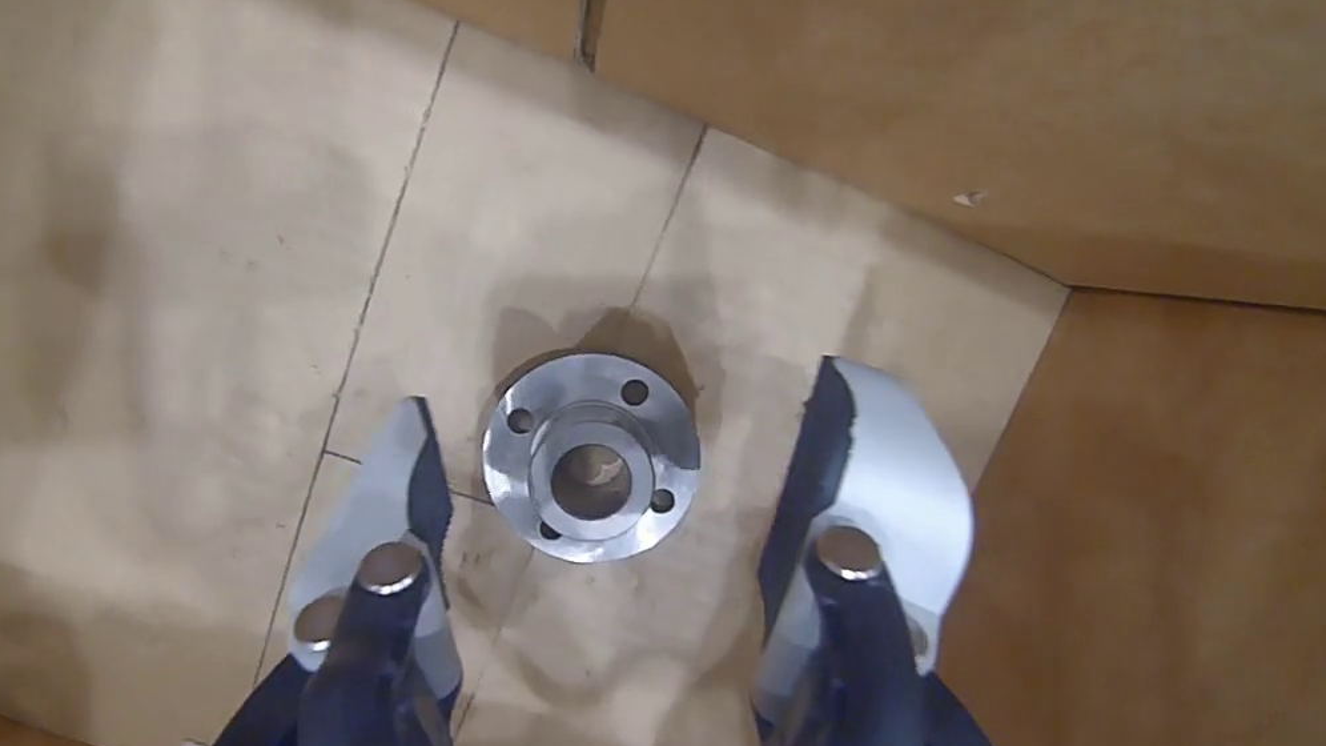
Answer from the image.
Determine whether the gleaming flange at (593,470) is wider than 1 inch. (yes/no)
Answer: Yes
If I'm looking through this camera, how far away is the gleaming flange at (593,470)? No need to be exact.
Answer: 17 centimeters or so.
